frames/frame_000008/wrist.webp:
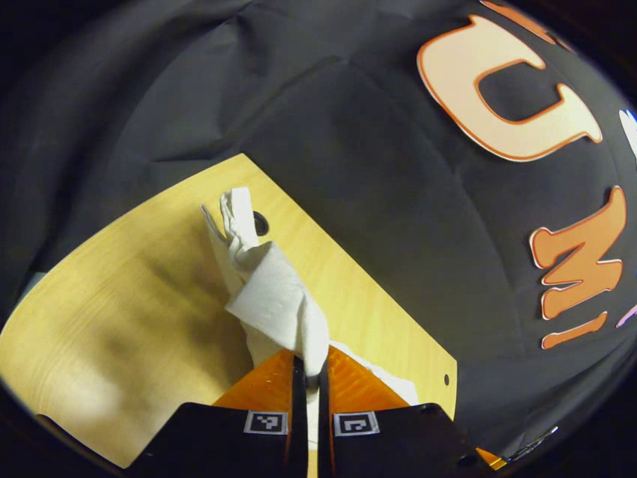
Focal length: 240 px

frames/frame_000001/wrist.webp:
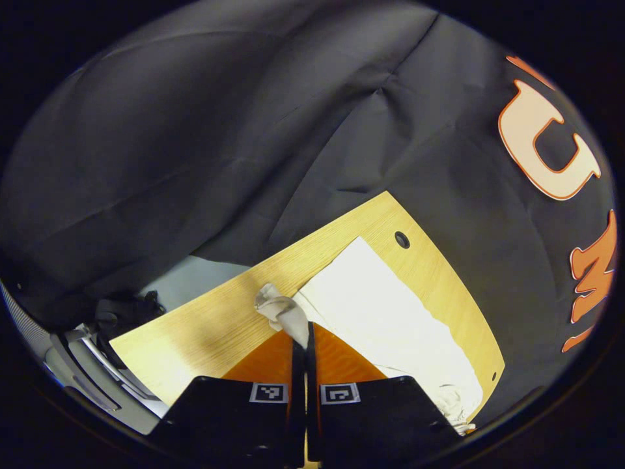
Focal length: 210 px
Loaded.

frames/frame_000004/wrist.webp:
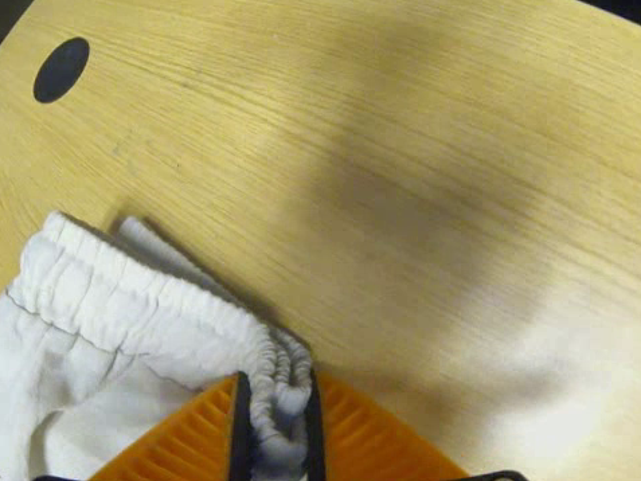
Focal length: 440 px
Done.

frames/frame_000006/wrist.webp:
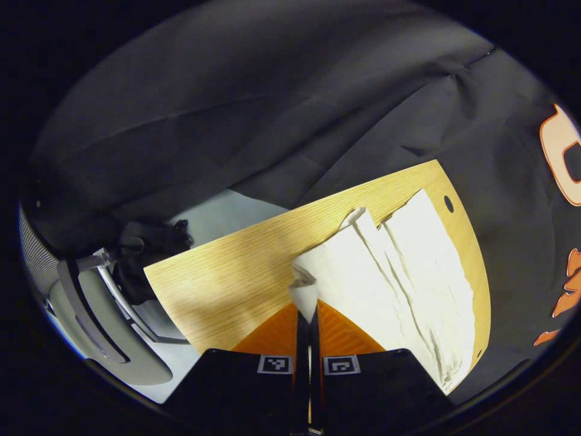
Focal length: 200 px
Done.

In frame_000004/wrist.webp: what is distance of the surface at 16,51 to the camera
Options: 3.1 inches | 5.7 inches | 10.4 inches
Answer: 10.4 inches
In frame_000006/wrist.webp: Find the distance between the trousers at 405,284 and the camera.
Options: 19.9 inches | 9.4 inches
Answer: 9.4 inches
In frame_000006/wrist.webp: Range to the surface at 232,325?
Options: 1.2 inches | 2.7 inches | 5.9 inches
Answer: 5.9 inches
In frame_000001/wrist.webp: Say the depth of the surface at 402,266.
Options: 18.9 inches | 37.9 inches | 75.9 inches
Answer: 18.9 inches
